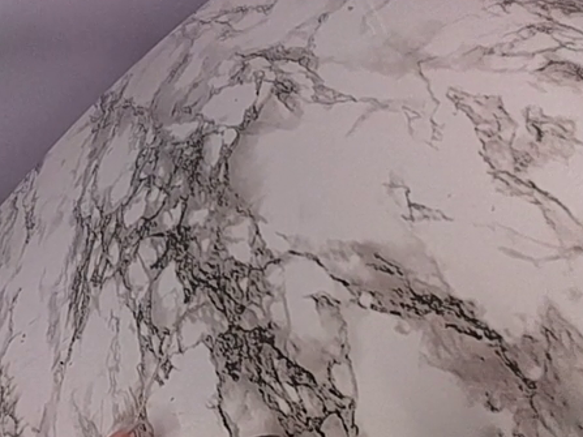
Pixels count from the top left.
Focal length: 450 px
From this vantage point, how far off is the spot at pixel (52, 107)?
Roughly 21.2 inches from the viewpoint.

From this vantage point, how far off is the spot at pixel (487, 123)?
Roughly 7.0 inches from the viewpoint.

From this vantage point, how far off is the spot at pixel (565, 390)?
Roughly 4.2 inches from the viewpoint.

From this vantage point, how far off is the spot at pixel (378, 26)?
Roughly 10.4 inches from the viewpoint.

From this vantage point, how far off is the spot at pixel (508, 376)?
Roughly 4.7 inches from the viewpoint.

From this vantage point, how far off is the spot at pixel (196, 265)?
Roughly 8.7 inches from the viewpoint.

